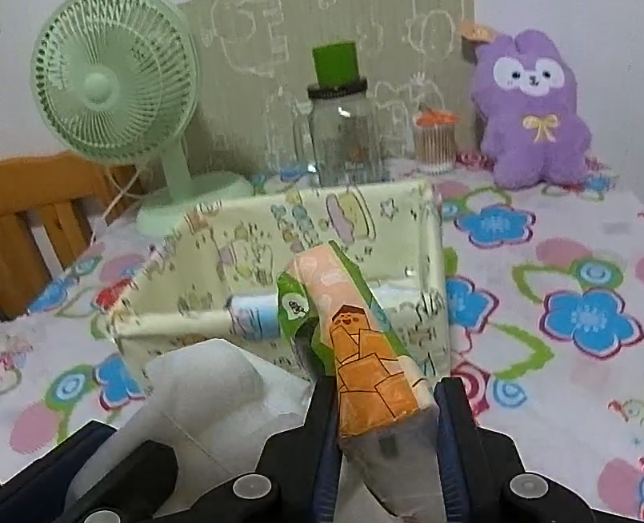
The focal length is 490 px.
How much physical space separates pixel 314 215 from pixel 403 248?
7.2 centimetres

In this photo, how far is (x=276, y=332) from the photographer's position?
9.90 inches

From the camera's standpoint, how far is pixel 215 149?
745 mm

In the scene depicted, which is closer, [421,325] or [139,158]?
[421,325]

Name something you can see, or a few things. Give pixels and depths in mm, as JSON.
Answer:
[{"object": "storage bin", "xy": [432, 241], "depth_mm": 278}, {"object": "floral tablecloth", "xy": [592, 361], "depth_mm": 293}, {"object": "orange-green tissue pack", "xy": [352, 345], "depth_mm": 116}]

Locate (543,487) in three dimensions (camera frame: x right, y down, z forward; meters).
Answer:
(0.037, 0.039, 0.072)

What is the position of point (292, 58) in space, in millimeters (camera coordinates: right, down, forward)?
(-48, -286, 658)

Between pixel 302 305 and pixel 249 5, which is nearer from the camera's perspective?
pixel 302 305

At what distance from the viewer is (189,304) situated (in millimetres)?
361

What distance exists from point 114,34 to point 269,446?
0.497 metres

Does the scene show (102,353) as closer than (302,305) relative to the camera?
No

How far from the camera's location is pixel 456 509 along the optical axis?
0.254 feet

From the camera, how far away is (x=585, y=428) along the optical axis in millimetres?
249

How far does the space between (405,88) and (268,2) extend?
0.755ft

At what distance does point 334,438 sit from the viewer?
3.81 inches

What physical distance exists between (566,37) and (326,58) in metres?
0.340

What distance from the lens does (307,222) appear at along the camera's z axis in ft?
1.251

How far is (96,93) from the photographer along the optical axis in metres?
0.474
